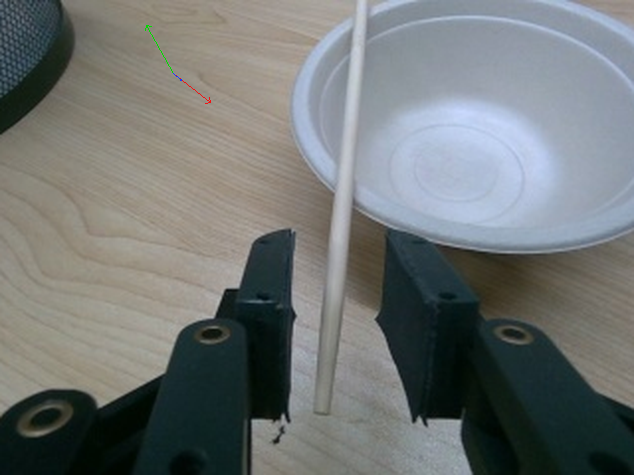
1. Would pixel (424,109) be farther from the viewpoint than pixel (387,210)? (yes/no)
Yes.
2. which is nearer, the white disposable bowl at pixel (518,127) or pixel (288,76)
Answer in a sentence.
Measured from the camera, the closer of the white disposable bowl at pixel (518,127) and pixel (288,76) is the white disposable bowl at pixel (518,127).
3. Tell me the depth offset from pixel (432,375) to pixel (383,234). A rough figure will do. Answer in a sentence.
With pixel (432,375) set to zero depth, pixel (383,234) sits at 0.10 m.
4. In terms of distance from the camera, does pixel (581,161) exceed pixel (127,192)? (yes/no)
No.
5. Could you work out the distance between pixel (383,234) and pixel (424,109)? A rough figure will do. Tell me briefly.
The distance from pixel (383,234) to pixel (424,109) is 0.07 m.
